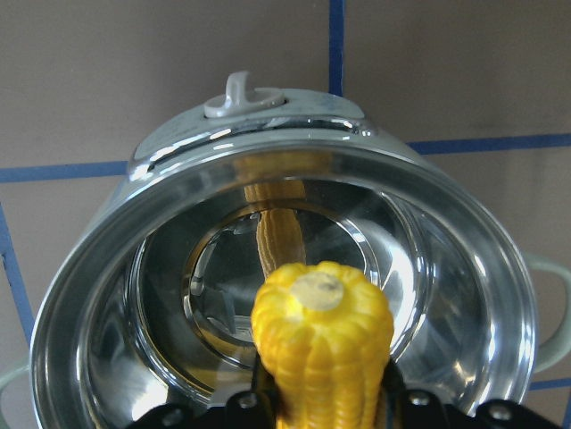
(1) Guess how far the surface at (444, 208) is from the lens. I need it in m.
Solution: 0.178 m
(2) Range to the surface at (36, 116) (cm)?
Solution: 27.3 cm
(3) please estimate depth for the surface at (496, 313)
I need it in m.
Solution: 0.206 m
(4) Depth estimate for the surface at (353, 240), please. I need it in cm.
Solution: 26.9 cm
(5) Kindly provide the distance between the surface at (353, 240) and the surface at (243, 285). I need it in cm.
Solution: 8.5 cm
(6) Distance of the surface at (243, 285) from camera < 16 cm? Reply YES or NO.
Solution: NO
